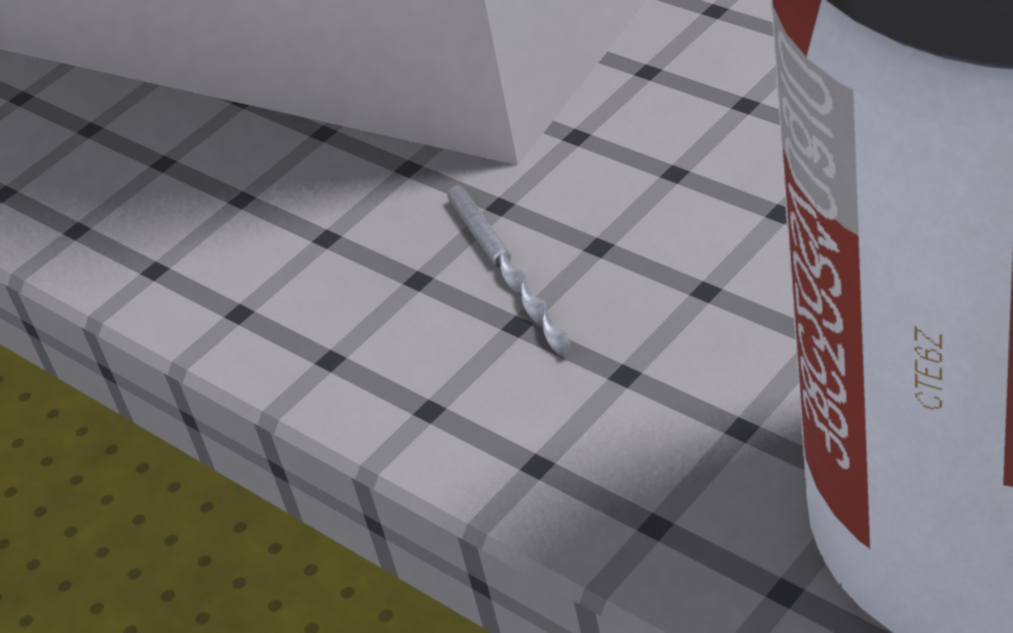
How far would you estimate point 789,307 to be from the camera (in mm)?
332

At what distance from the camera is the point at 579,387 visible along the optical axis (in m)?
0.33

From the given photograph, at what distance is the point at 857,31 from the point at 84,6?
0.823 feet

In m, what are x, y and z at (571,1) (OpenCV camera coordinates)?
(0.014, -0.066, 0.379)

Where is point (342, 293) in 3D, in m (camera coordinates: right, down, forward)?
(-0.032, -0.004, 0.355)

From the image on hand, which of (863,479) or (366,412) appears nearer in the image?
(863,479)

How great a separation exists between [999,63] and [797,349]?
0.252 feet

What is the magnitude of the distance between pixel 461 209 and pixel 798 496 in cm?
10.0

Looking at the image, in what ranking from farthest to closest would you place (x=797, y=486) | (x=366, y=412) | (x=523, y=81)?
(x=523, y=81) → (x=366, y=412) → (x=797, y=486)

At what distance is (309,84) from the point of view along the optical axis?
0.39 metres

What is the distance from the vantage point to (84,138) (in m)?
0.41

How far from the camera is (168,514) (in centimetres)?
155.6

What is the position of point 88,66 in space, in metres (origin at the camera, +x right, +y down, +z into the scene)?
(-0.099, -0.059, 0.428)

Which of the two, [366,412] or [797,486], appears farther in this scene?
[366,412]

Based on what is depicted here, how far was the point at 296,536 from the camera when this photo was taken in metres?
1.51

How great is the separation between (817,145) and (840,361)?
1.40 inches

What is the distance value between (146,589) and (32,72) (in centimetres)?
112.0

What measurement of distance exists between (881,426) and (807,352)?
17 millimetres

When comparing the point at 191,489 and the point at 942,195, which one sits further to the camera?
the point at 191,489

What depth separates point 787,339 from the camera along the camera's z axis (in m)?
0.33

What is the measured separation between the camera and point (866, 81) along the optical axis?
0.669 feet

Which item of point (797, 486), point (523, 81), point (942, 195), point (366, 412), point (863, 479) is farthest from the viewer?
point (523, 81)

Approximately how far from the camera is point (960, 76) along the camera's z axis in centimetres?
19.8
